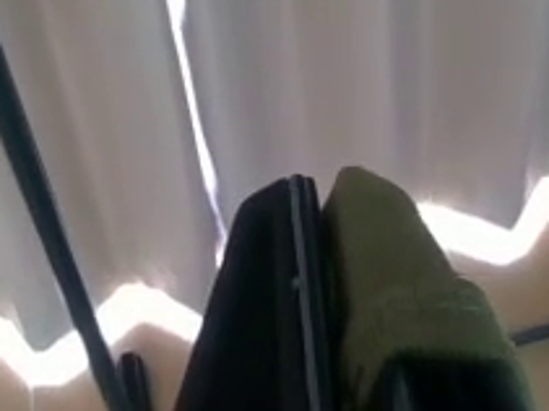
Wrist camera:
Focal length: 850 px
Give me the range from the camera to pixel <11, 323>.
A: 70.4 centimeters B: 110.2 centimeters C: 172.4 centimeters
B
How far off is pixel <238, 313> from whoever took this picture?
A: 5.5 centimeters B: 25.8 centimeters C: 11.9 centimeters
C
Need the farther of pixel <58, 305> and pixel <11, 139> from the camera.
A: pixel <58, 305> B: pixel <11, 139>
A
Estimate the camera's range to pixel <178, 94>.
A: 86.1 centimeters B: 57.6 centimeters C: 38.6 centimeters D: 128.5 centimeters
A
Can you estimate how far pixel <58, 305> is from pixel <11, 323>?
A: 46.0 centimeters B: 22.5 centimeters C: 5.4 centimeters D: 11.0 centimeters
D
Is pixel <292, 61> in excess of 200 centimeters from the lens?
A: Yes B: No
B
